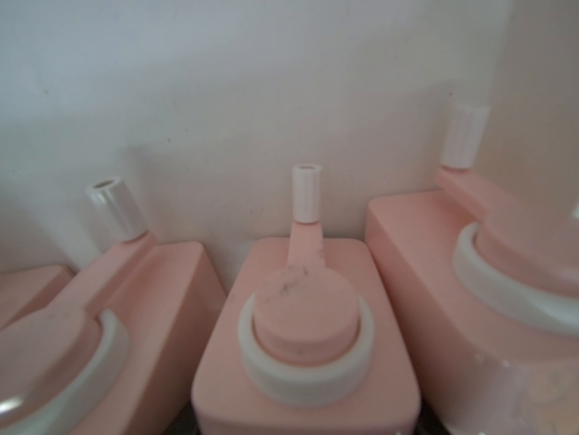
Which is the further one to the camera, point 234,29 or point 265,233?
point 265,233

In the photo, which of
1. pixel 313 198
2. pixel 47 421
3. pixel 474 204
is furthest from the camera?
pixel 313 198

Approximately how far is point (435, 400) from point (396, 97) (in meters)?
0.095

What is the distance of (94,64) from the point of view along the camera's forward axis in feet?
0.285

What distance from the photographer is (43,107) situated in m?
0.092

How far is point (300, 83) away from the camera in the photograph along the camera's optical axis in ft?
0.298

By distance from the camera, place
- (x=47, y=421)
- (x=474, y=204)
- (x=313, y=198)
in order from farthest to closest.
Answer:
(x=313, y=198)
(x=474, y=204)
(x=47, y=421)

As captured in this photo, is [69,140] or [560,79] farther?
[69,140]

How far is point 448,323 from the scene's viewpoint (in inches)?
2.28

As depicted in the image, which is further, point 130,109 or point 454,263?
point 130,109

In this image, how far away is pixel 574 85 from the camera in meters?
0.066

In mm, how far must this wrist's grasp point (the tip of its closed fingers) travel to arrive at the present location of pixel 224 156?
84

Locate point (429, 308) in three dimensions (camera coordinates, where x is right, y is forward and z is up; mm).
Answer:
(39, 65, -24)

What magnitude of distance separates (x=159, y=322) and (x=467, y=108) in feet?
0.424

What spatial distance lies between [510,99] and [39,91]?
16.5 centimetres

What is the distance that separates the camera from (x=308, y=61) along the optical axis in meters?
0.088

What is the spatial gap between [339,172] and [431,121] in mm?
41

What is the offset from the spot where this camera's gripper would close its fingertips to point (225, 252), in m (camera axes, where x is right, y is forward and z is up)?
(-0.038, 0.031, 0.038)

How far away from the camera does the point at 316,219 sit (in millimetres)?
104

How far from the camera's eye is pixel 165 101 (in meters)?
0.093

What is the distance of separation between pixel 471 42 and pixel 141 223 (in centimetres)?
14.0

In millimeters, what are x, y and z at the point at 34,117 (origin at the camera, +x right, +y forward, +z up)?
(-90, 94, 33)

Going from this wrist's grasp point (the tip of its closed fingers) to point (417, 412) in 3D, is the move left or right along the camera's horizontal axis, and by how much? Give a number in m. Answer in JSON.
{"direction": "right", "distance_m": 0.020}

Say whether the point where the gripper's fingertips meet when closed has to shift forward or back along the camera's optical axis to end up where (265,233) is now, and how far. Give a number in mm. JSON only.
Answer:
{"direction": "forward", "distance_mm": 26}

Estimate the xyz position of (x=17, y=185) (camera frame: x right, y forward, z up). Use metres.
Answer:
(-0.108, 0.105, 0.012)

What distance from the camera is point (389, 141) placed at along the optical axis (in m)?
0.101

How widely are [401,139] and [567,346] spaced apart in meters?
0.078
